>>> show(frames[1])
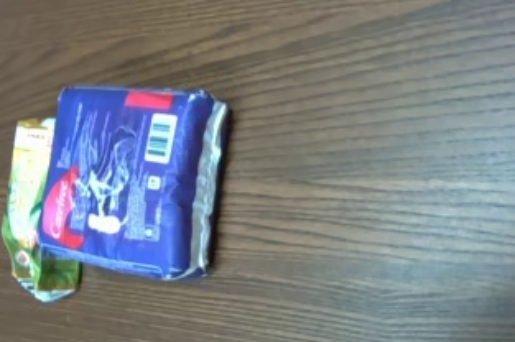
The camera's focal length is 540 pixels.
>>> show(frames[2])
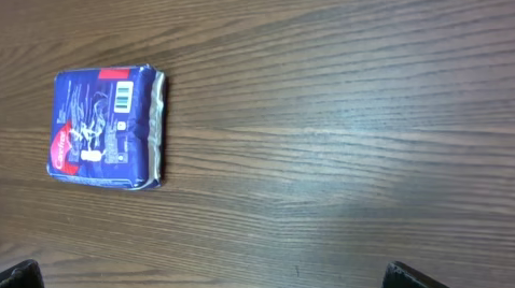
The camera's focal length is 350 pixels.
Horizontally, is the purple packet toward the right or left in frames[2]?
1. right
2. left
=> 2
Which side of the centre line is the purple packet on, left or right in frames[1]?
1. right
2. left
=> 2
